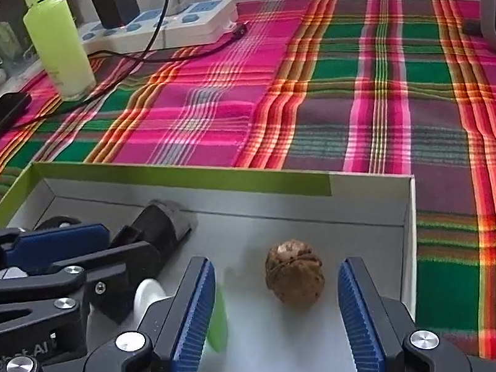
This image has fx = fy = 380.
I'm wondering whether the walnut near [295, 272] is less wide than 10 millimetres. No
